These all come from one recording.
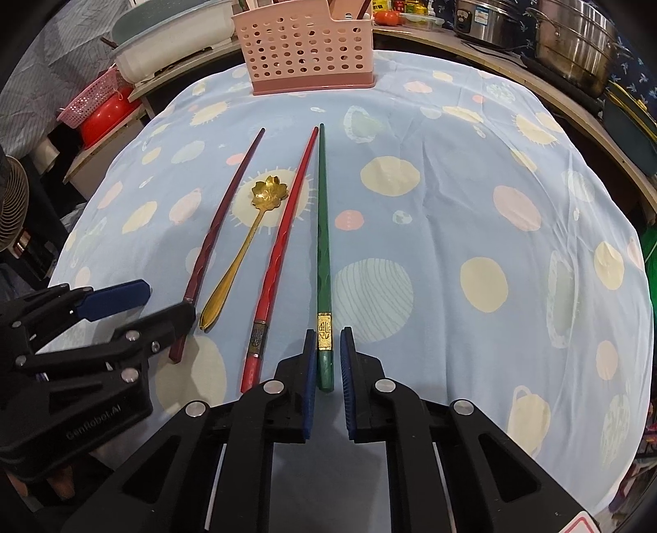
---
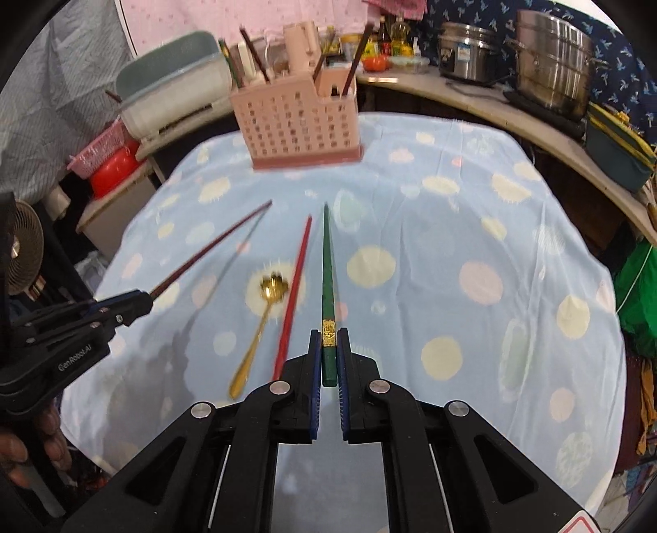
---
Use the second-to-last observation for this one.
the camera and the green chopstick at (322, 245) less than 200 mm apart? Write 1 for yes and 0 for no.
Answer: 1
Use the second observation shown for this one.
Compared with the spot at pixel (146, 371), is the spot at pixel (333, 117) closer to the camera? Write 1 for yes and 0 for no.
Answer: 0
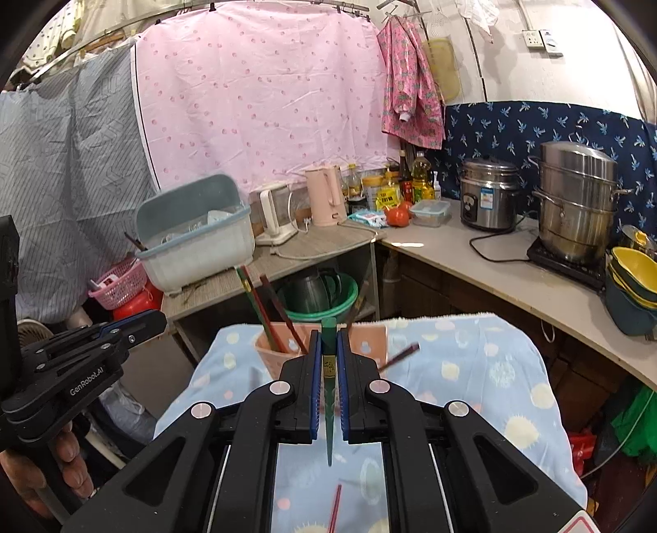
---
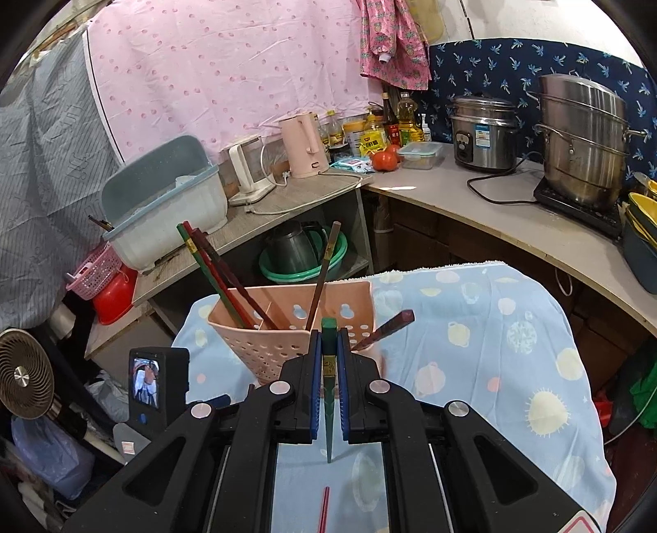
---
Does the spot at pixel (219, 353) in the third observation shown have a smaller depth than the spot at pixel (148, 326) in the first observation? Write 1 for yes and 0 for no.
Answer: 0
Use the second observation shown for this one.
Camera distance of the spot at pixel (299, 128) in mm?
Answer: 325 mm
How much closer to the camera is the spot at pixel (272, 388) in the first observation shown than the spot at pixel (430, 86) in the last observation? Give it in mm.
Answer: 826 mm
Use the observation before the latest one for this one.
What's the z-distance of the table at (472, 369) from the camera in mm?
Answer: 382 mm
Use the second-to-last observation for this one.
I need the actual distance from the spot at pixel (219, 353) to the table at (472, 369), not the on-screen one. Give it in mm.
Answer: 540 mm
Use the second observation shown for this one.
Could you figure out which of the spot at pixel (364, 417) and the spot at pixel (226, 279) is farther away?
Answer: the spot at pixel (226, 279)
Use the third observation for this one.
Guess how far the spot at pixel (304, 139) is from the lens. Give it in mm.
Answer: 1002 mm
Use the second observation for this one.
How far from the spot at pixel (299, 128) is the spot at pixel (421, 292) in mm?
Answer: 284 mm
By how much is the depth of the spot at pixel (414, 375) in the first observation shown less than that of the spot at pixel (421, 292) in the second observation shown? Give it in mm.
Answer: 100 mm
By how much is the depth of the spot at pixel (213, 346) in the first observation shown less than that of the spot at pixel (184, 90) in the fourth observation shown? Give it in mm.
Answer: 474 mm
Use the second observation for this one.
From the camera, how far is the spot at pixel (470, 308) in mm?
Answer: 196 mm
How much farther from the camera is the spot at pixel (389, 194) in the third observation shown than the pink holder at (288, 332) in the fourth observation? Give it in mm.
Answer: 837 mm
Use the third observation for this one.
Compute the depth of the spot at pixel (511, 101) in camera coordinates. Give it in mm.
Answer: 656 mm
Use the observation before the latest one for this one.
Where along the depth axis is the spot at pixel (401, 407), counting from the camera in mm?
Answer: 66 mm
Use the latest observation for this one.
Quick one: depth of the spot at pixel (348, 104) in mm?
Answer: 1012 mm
